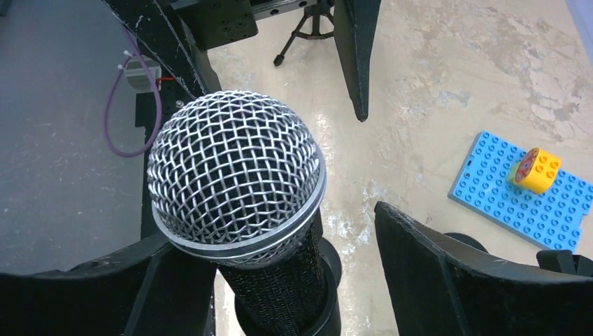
1. Is 4 centimeters more than the distance from the fingertips to the microphone? Answer yes or no.
No
